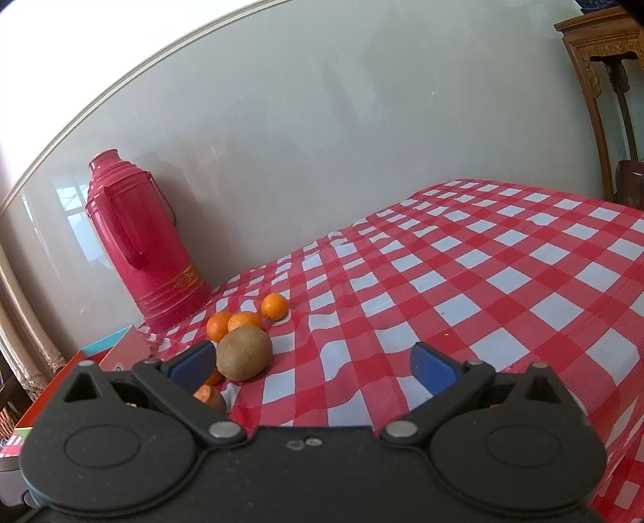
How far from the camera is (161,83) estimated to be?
1.623 ft

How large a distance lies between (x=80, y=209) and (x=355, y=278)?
67.9cm

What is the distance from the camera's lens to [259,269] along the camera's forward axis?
0.58m

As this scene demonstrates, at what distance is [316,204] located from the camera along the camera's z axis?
0.60 meters

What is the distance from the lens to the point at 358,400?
7.13 inches

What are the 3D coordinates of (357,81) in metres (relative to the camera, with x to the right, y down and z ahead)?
(0.089, -0.398, 0.525)

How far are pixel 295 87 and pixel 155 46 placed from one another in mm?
363

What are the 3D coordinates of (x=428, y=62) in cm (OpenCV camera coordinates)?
(25.5, -46.8, 51.1)

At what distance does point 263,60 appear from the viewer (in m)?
0.50

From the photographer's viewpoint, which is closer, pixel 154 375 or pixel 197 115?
pixel 154 375

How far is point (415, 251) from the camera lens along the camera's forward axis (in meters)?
0.36

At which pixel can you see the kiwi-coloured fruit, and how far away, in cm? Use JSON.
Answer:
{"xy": [244, 353], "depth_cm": 25.2}

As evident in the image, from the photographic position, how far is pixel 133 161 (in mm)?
544

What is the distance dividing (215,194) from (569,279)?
60.0 centimetres

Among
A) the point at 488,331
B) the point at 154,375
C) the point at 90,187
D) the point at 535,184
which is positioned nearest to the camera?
the point at 154,375

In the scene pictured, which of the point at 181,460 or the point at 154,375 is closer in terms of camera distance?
the point at 181,460

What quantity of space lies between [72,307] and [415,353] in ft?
2.93

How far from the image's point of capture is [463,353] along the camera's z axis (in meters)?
0.18
